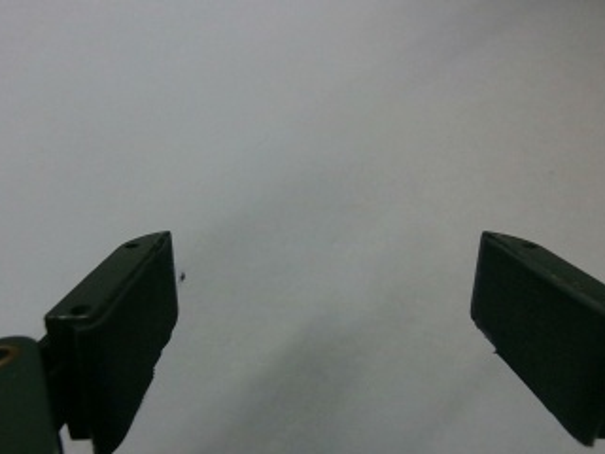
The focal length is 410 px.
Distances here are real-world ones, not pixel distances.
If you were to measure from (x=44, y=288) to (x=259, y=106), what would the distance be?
0.13 meters

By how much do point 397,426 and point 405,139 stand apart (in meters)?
0.12

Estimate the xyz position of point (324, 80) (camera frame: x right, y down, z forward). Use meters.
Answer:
(0.012, -0.078, 0.220)

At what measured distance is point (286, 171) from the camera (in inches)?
7.30

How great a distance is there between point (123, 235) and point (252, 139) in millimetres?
74

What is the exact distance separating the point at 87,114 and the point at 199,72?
6.4 centimetres

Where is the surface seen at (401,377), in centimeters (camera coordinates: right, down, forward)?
(3.2, 4.9, 13.5)

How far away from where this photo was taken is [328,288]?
15.3 cm

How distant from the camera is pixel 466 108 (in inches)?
7.94

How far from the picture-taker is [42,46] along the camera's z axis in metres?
0.25

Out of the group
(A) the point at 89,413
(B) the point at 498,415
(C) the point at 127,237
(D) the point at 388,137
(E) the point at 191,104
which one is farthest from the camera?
(E) the point at 191,104

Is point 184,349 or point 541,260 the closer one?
point 541,260

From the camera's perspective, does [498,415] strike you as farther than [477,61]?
No

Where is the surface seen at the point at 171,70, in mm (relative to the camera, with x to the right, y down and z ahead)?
(-75, -89, 232)

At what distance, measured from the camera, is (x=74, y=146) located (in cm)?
20.2

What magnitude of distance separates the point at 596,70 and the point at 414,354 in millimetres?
181

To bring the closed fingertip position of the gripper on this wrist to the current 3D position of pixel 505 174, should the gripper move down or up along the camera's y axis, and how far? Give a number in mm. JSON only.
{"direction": "up", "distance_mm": 30}

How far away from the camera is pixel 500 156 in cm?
18.4

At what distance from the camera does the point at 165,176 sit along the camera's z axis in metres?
0.19

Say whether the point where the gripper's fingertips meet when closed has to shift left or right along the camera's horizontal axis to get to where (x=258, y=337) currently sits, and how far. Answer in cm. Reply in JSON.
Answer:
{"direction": "left", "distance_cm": 2.3}

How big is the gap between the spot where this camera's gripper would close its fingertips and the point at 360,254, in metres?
0.05

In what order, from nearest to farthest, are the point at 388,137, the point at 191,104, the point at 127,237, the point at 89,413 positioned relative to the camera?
the point at 89,413 < the point at 127,237 < the point at 388,137 < the point at 191,104

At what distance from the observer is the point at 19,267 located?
164mm

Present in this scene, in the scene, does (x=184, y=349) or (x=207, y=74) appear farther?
(x=207, y=74)

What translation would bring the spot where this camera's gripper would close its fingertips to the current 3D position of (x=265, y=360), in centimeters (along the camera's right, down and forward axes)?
(-2.0, 3.8, 2.6)

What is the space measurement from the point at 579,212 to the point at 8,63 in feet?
1.03

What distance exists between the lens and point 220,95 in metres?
0.22
